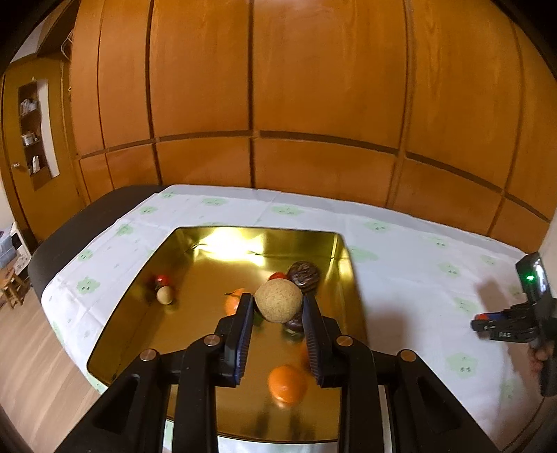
estimated depth of the small pale fruit near (164, 295) = 0.256 m
which farther point (242, 164) or the tan ball near (278, 301) = point (242, 164)
the gold tray near (194, 244) depth value = 0.359 m
the gold tray near (194, 244) / the small pale fruit near (164, 295) distance = 0.124 m
estimated depth of the orange near (287, 383) = 0.162 m
viewer distance to point (231, 361) = 0.071 m
point (439, 299) depth estimate = 0.269 m
